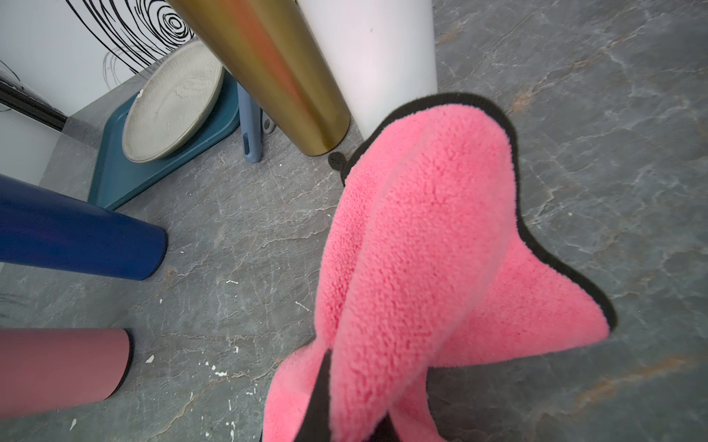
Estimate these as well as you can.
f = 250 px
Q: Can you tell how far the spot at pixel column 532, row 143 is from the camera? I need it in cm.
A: Its depth is about 17.8 centimetres.
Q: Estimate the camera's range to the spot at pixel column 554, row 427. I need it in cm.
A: Close to 12.9 centimetres.
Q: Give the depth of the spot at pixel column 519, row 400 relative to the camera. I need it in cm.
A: Somewhere near 13.7 centimetres.
